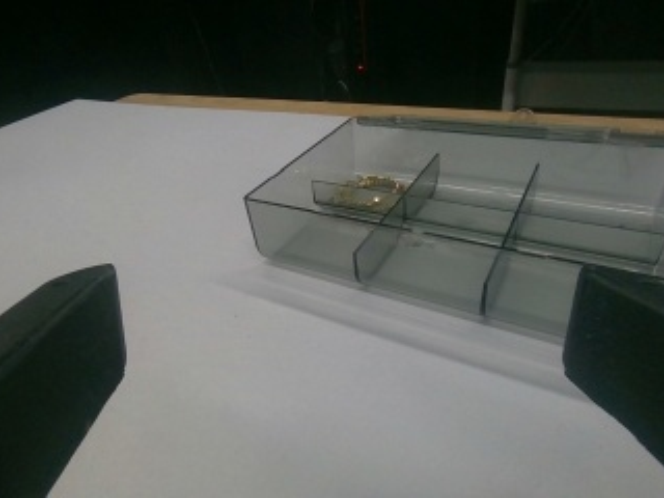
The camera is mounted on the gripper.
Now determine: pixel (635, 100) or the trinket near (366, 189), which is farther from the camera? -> Pixel (635, 100)
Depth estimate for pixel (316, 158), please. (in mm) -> 278 mm
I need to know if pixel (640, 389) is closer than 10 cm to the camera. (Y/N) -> Y
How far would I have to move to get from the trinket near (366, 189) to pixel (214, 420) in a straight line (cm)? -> 18 cm
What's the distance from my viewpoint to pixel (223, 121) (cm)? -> 49 cm
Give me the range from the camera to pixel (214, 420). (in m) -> 0.17 m
